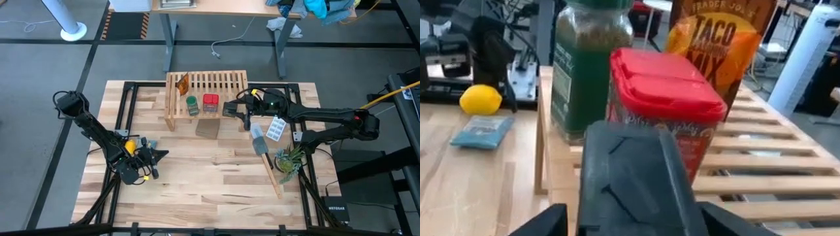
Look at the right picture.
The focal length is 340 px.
What gripper opening do I need for the lemon at pixel <479, 99> (centimetres)? 6.9 cm
Please identify which of the dark box-like jar at pixel <642, 217> and the lemon at pixel <479, 99> is nearest the camera. the dark box-like jar
